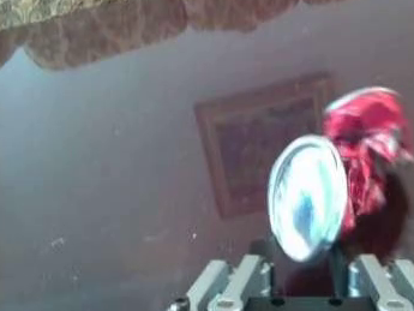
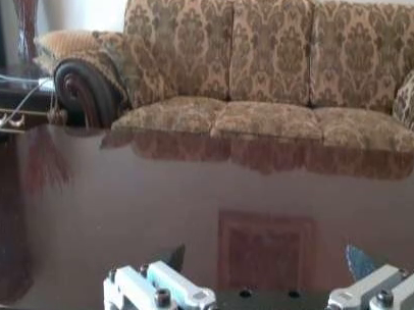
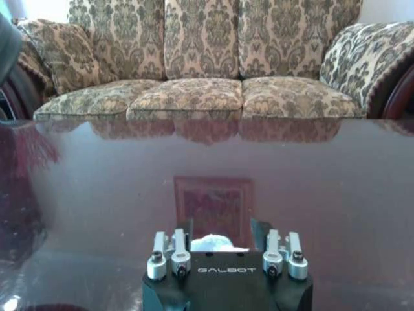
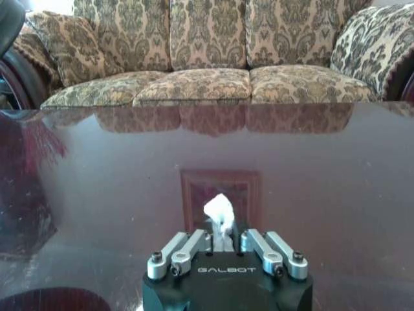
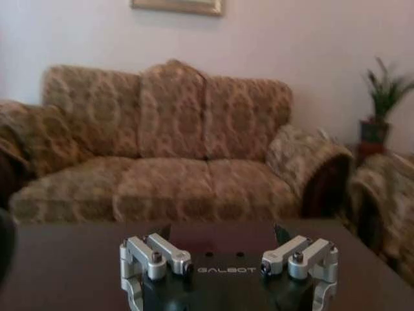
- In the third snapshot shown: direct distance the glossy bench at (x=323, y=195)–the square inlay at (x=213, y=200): 17.1 cm
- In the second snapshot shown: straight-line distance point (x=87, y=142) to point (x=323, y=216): 87.3 cm
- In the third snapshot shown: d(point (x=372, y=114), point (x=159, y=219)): 96.7 cm
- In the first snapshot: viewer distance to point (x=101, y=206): 33.8 cm
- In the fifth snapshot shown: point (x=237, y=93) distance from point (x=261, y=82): 23.4 cm
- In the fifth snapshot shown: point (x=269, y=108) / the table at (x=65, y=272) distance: 158.7 cm
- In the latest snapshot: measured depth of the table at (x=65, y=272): 59.0 cm
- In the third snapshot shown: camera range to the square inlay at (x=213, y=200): 33.0 cm
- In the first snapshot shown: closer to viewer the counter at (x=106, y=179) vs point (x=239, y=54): the counter at (x=106, y=179)
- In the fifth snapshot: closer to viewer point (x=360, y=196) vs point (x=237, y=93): point (x=360, y=196)
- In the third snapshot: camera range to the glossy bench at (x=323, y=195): 32.7 cm
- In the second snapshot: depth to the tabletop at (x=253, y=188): 92.8 cm
